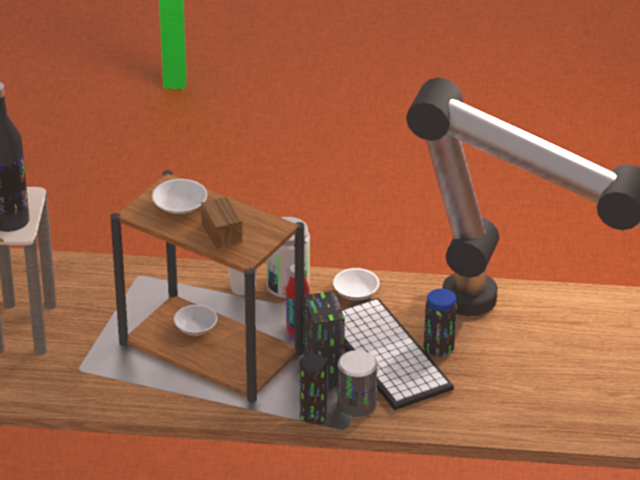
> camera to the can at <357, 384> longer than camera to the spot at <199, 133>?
nope
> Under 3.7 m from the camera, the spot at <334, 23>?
nope
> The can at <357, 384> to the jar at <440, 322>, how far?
approx. 0.24 m
